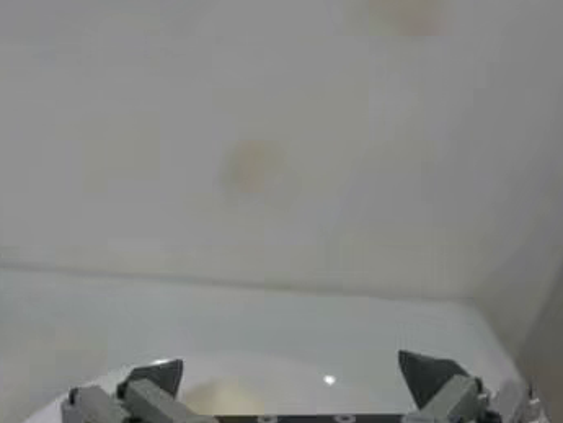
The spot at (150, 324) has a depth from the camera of 54.9 centimeters.
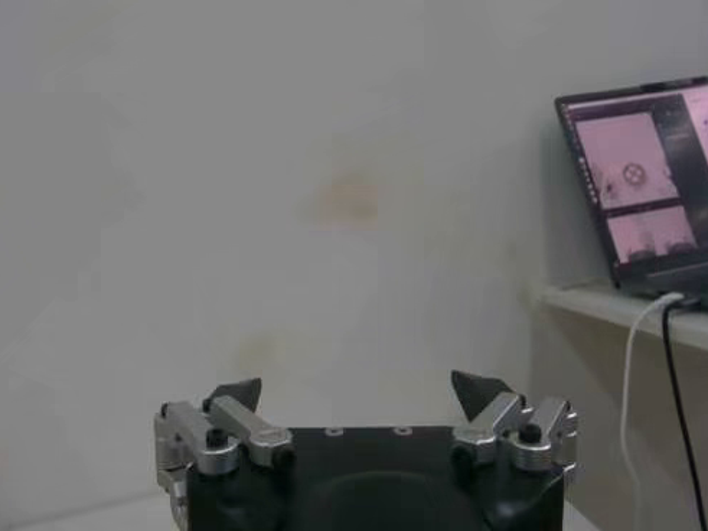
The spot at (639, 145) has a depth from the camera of 63.2 centimeters.
